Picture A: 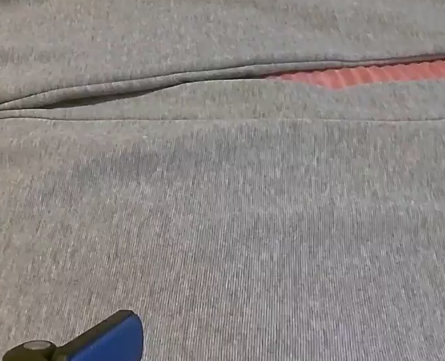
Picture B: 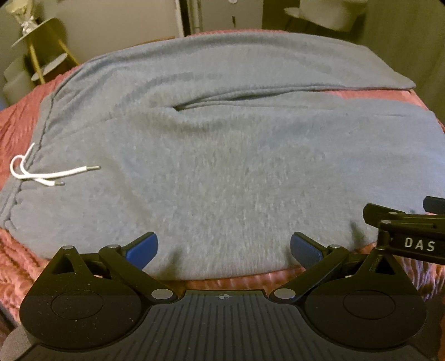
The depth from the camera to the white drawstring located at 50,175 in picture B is 219 mm.
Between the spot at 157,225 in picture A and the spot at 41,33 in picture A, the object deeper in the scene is the spot at 41,33 in picture A.
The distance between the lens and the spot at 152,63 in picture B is 363 mm.
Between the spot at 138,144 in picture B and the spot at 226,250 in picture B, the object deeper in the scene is the spot at 138,144 in picture B.
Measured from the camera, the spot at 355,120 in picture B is 265 mm away.
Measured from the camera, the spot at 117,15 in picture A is 429 mm away.
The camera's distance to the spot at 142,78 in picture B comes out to 329 mm.
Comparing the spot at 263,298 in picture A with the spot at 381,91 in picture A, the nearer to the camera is the spot at 263,298 in picture A.
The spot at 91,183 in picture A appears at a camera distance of 284 mm.
